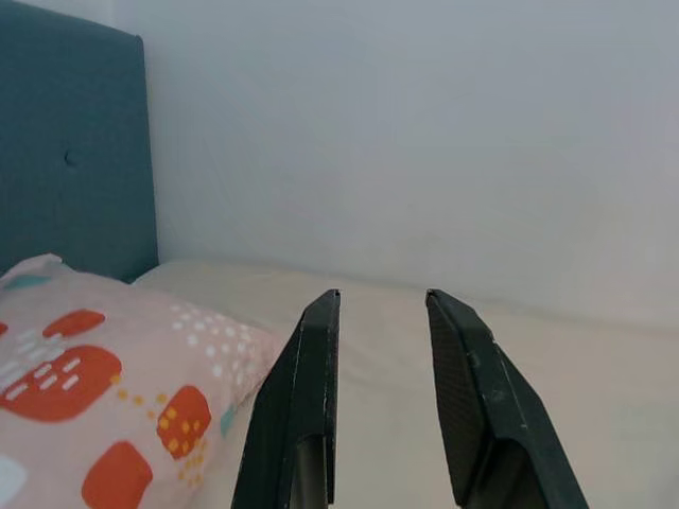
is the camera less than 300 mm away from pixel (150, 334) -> no
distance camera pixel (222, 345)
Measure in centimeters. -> Somewhere near 50.0 cm.
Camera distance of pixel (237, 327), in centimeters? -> 54.5 cm, roughly.
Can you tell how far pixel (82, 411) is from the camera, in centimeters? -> Around 34.5 cm.
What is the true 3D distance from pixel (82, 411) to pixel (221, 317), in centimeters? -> Looks like 21.3 cm.
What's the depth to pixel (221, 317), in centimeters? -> Approximately 54.6 cm.
